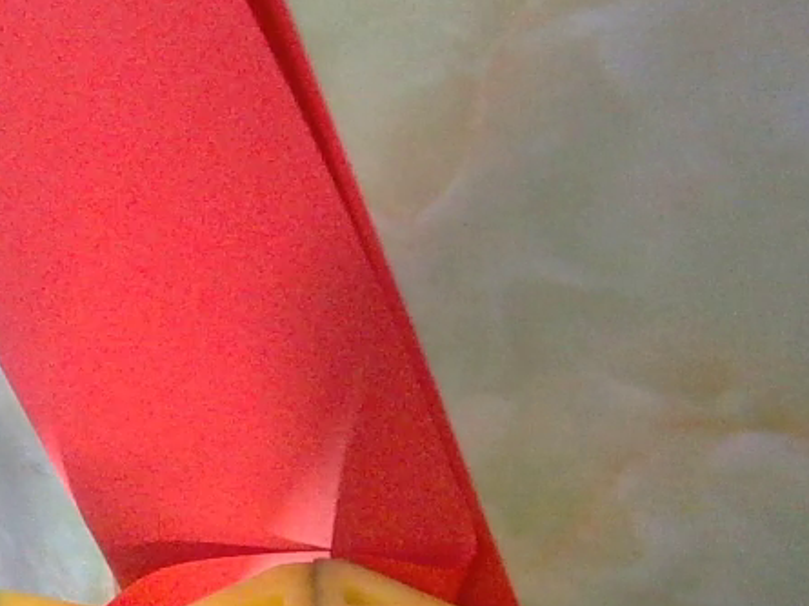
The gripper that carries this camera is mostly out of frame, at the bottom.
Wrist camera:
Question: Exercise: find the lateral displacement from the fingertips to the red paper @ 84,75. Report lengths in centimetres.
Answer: I need to move sideways to line up with the red paper @ 84,75, and the move is 2.9 centimetres left.

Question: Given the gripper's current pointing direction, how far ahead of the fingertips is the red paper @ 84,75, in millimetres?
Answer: In the gripper's forward direction, the gap from the tips to the red paper @ 84,75 measures 23 millimetres.

